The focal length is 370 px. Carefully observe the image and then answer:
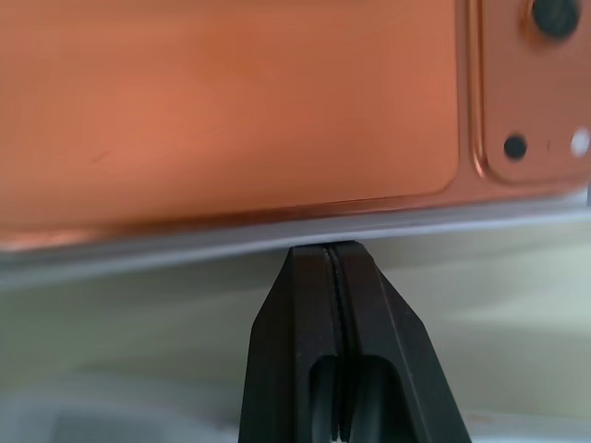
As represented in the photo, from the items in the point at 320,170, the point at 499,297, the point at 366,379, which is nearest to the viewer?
the point at 366,379

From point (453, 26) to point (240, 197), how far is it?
0.206ft

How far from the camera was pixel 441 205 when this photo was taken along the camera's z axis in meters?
0.088

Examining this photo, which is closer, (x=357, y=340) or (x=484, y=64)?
(x=357, y=340)

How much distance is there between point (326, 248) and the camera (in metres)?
0.078

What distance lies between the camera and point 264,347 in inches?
2.41

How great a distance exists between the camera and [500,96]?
0.087m

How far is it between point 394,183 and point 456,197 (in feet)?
0.056

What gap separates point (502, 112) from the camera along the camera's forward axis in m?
0.088

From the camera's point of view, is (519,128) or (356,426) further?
(519,128)

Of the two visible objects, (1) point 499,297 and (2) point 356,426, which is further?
(1) point 499,297

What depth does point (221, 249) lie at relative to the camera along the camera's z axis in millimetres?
81

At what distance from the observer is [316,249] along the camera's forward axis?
0.076 m

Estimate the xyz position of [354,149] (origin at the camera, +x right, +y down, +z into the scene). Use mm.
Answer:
(14, -16, 81)

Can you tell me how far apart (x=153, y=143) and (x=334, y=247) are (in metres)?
0.043

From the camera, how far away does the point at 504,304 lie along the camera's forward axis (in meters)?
0.112

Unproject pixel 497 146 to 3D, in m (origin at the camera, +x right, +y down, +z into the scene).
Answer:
(0.051, -0.019, 0.089)

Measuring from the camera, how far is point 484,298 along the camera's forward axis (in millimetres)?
111

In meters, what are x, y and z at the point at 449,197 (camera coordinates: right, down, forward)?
(0.038, -0.006, 0.088)

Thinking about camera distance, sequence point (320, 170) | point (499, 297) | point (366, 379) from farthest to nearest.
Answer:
point (499, 297)
point (320, 170)
point (366, 379)

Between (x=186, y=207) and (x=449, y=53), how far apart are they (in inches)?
2.74

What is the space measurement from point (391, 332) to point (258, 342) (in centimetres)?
2.3

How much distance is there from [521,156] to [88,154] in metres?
0.101
